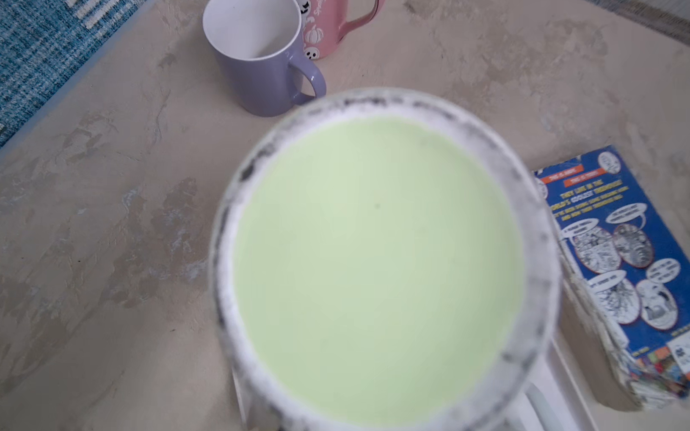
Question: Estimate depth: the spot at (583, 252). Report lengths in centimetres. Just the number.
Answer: 26.9

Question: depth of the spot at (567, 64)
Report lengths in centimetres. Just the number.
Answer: 36.5

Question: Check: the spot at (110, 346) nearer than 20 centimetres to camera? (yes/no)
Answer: No.

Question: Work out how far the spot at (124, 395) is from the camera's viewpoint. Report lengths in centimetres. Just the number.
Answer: 23.6

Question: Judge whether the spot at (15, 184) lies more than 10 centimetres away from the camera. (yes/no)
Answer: Yes.

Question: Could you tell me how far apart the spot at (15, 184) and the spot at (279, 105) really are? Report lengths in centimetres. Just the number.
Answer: 28.1

